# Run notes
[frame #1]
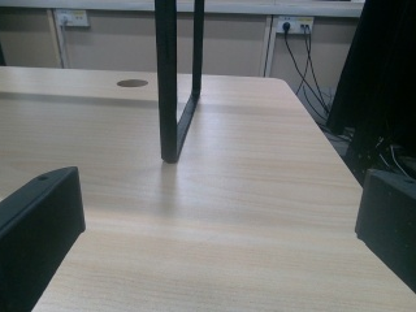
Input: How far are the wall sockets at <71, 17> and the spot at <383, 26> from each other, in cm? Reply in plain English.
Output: The Euclidean distance from the wall sockets at <71, 17> to the spot at <383, 26> measures 154.3 centimetres.
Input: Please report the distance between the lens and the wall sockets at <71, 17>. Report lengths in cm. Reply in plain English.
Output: The distance from the camera to the wall sockets at <71, 17> is 155.6 centimetres.
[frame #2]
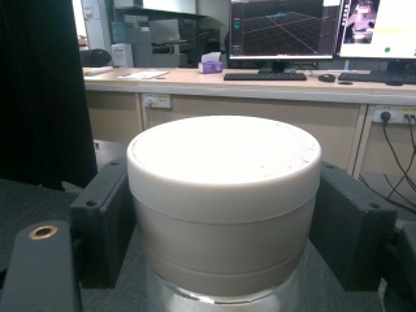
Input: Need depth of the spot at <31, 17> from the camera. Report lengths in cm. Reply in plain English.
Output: From the viewpoint of this photo, the spot at <31, 17> is 117.9 centimetres away.
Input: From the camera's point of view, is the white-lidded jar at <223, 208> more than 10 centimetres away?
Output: No
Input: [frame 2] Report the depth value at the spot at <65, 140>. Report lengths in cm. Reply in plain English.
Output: The camera sees the spot at <65, 140> at a depth of 140.3 centimetres.
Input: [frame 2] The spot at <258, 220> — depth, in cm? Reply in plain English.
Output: Seen from the camera, the spot at <258, 220> lies at a depth of 6.2 centimetres.
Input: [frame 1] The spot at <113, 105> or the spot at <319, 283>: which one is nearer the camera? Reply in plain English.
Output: Between the spot at <113, 105> and the spot at <319, 283>, the one more in the foreground is the spot at <319, 283>.
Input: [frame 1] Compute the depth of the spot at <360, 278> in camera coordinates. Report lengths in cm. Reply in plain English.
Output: In camera coordinates, the spot at <360, 278> has a depth of 15.0 centimetres.
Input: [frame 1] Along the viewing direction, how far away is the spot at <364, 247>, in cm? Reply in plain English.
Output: The camera sees the spot at <364, 247> at a depth of 16.8 centimetres.
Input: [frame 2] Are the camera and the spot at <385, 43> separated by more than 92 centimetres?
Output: Yes
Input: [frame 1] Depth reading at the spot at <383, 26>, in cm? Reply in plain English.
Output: The distance between the lens and the spot at <383, 26> is 116.5 centimetres.
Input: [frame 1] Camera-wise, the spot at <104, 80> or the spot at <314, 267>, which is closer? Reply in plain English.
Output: From the camera's viewpoint, the closer of the spot at <104, 80> and the spot at <314, 267> is the spot at <314, 267>.
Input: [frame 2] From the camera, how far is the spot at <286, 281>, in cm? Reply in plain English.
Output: Seen from the camera, the spot at <286, 281> lies at a depth of 7.7 centimetres.
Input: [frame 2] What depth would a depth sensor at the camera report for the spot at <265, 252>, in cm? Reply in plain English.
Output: In camera coordinates, the spot at <265, 252> has a depth of 6.7 centimetres.
